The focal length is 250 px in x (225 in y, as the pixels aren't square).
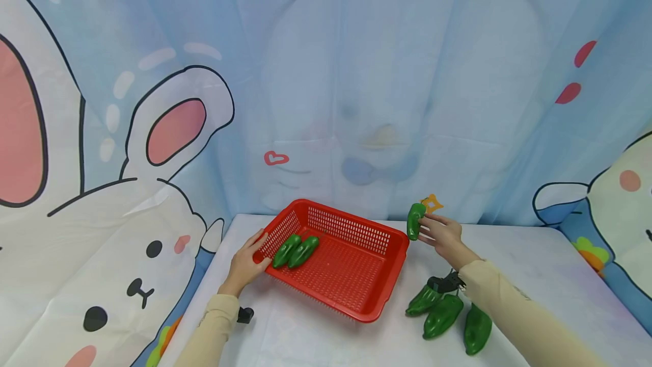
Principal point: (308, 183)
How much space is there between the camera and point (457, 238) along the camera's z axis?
50.8 cm

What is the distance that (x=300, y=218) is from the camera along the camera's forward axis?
785 mm

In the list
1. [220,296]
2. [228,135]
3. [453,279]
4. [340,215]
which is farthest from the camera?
[340,215]

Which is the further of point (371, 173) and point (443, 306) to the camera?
point (371, 173)

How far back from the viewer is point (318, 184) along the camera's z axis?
0.752m

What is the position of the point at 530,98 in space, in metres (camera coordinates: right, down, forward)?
(0.427, -0.182, 0.482)

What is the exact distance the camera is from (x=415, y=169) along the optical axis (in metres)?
0.675

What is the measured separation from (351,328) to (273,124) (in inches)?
22.06

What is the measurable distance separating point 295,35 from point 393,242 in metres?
0.561

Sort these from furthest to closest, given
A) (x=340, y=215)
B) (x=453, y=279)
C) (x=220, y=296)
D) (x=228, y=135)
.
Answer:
(x=340, y=215) > (x=228, y=135) > (x=220, y=296) > (x=453, y=279)

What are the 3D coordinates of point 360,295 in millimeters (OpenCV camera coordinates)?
(128, 309, 623)

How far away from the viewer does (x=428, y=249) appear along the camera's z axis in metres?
0.708

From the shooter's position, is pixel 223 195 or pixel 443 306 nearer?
pixel 443 306

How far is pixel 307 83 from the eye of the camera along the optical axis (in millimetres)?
534

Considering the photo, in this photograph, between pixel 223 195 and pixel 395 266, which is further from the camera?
pixel 223 195

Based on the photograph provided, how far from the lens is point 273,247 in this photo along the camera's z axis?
70.7cm

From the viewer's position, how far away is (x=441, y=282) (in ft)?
1.549

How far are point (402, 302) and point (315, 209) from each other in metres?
0.347

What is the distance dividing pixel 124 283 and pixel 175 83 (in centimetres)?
42.8

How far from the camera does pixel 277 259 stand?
0.689m

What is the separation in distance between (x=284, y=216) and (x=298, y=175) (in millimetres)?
140

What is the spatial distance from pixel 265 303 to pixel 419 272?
409 millimetres

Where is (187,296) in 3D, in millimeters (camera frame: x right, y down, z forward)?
(-302, 312, 623)
